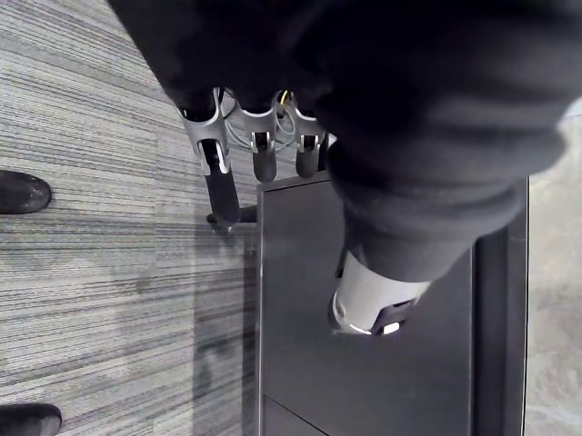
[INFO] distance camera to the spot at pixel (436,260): 6.4 centimeters
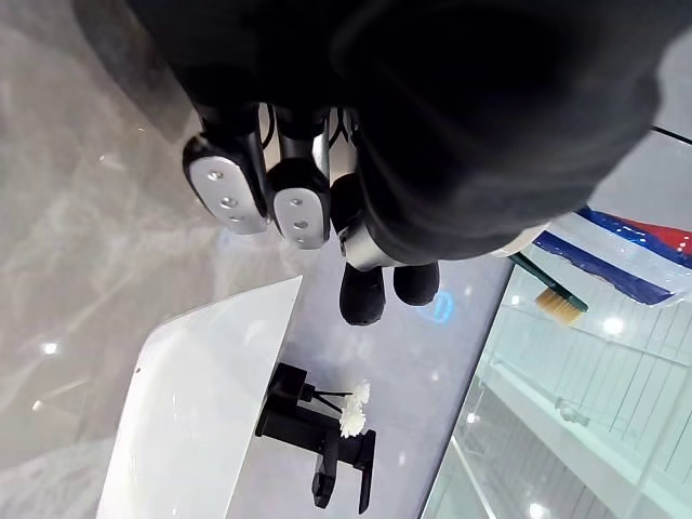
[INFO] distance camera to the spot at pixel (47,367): 6.8 centimeters
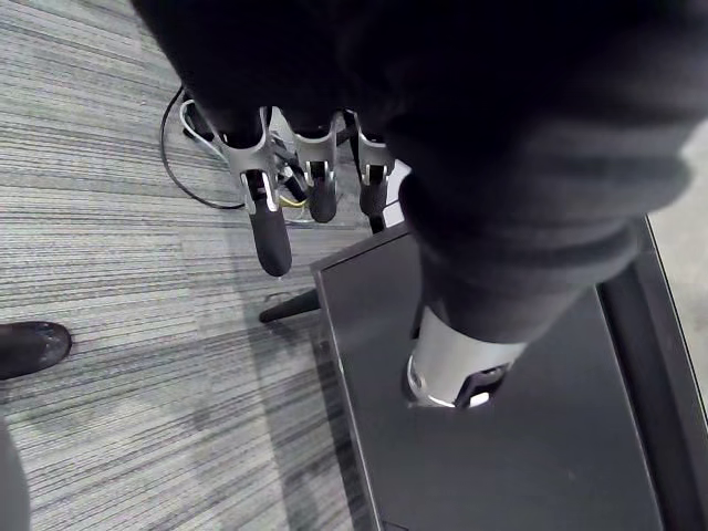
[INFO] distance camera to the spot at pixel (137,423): 48.1 centimeters
